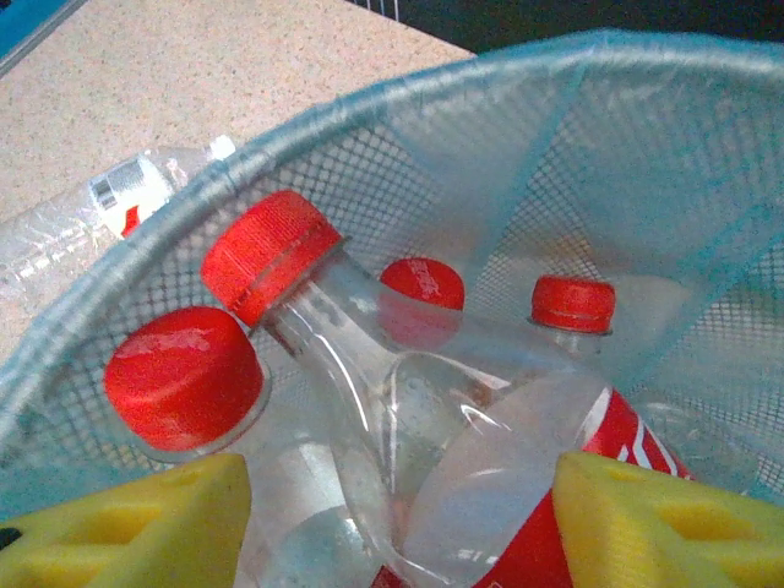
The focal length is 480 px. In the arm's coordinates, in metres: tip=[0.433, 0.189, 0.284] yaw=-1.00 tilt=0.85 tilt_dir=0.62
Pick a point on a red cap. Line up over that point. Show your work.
Red cap: at (273, 244)
Where the gripper would land: (403, 478)
Error right in the image ≈ -0.026 m
Error up in the image ≈ 0.046 m
Image right, in the arm's axes = (cos(yaw), sin(yaw)) = (cos(-1.00), sin(-1.00)) = (0.540, -0.841)
Image up, in the arm's axes = (-sin(yaw), cos(yaw)) = (0.841, 0.540)
Move = error right × image right + error up × image up = -0.026 × (0.540, -0.841) + 0.046 × (0.841, 0.540) = (0.025, 0.047) m
Target = tip + move = (0.433, 0.189) + (0.025, 0.047) = (0.458, 0.236) m
Length of the move = √(0.025² + 0.047²) = 0.053 m
Lined up before the move (within 0.02 m)? 0.053 ≥ 0.02, so no
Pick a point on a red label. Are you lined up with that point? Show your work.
Red label: at (532, 560)
Where the gripper would land: (403, 478)
Error right in the image ≈ 0.025 m
Error up in the image ≈ -0.015 m
Image right, in the arm's axes = (cos(yaw), sin(yaw)) = (cos(-1.00), sin(-1.00)) = (0.540, -0.841)
Image up, in the arm's axes = (-sin(yaw), cos(yaw)) = (0.841, 0.540)
Move = error right × image right + error up × image up = 0.025 × (0.540, -0.841) + (-0.015) × (0.841, 0.540) = (0.001, -0.029) m
Target = tip + move = (0.433, 0.189) + (0.001, -0.029) = (0.434, 0.160) m
Length of the move = √(0.001² + (-0.029)²) = 0.029 m
Lined up (within 0.02 m)? 0.029 ≥ 0.02, so no
